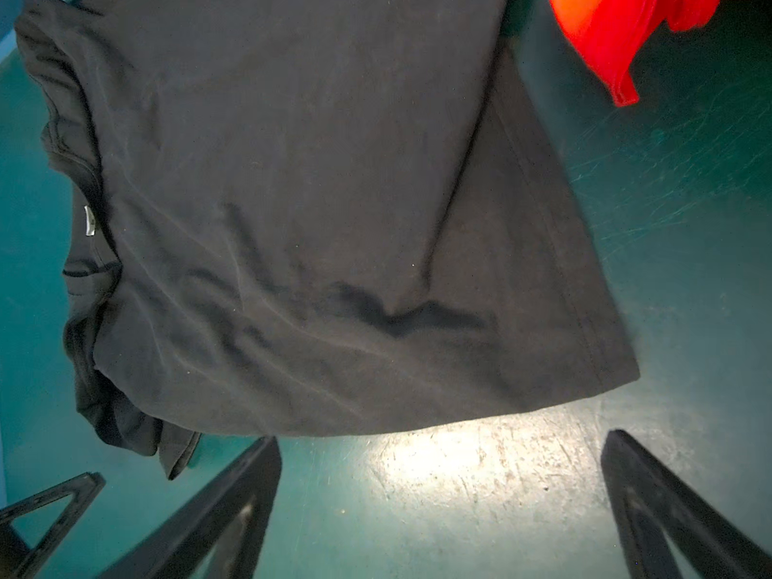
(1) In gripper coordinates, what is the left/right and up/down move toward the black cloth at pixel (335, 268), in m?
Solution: Left: 0.072 m, down: 0.029 m
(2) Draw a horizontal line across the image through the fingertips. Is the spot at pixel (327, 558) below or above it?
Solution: Below
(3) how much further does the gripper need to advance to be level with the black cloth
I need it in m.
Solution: 0.179 m
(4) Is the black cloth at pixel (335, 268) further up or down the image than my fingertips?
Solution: Up
